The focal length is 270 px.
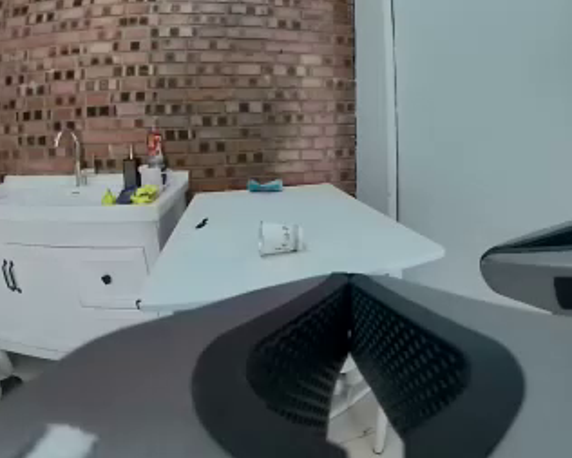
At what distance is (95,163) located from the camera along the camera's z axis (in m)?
1.211

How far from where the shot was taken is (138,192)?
948 millimetres

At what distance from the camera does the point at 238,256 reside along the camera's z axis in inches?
24.03

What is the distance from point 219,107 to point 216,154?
0.724 ft

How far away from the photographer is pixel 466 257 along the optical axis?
2.371 ft

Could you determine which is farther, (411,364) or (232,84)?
(232,84)

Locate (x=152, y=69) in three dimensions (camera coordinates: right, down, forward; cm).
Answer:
(-65.1, -68.0, 109.5)

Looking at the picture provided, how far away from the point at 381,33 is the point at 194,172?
1.055 m

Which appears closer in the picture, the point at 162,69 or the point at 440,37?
the point at 440,37

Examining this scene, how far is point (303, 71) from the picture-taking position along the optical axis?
3.852ft

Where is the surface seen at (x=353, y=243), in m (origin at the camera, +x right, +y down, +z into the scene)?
(0.153, 0.037, 0.628)

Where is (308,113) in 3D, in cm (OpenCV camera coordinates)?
(9.8, -55.8, 124.9)

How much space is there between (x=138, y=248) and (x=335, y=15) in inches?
53.27

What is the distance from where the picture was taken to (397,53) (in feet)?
2.679

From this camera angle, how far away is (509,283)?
13.2cm

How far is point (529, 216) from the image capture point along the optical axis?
0.484 meters

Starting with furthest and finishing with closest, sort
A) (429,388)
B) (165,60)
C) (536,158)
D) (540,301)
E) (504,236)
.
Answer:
(165,60) → (504,236) → (536,158) → (540,301) → (429,388)

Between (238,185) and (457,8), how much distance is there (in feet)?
3.807

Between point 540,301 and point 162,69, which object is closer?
point 540,301

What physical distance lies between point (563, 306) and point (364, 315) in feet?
0.350

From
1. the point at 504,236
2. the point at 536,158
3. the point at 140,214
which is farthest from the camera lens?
the point at 140,214

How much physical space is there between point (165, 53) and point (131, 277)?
0.954 m

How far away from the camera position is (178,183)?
46.21 inches
